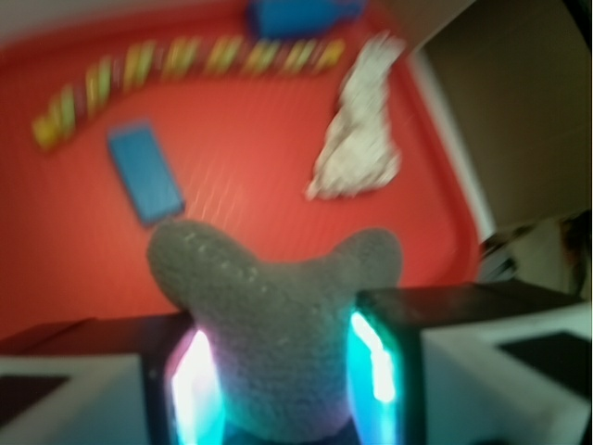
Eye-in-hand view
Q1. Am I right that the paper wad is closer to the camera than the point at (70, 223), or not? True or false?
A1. false

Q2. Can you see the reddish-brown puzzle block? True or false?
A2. false

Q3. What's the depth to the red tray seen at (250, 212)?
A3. ~211 millimetres

